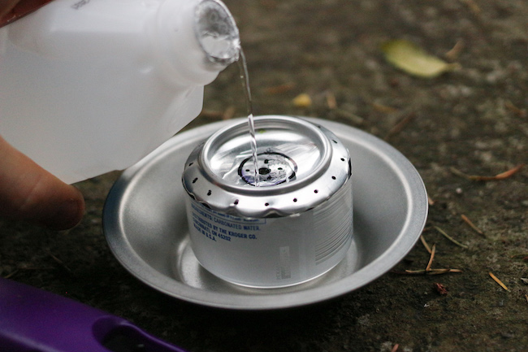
Give the depth of the can top relative to the camera. Report lengths in cm. Digits only.
Answer: 32.9
What's the z-distance of the aluminum can stove from the camera (cm)? Digits only.
Answer: 30.2
Is the separation between the small twig on ground at pixel (x=488, y=178) and the camera under 20 centimeters? (Y/N)
Answer: N
Estimate how far from the lens the silver metal pie pan is. Report lengths in cm. Digits only.
Answer: 34.9
Is the distance from the camera to the spot at pixel (x=434, y=291) greater than the distance to the fallen leaf at pixel (x=415, y=59)? (Y/N)
Answer: N
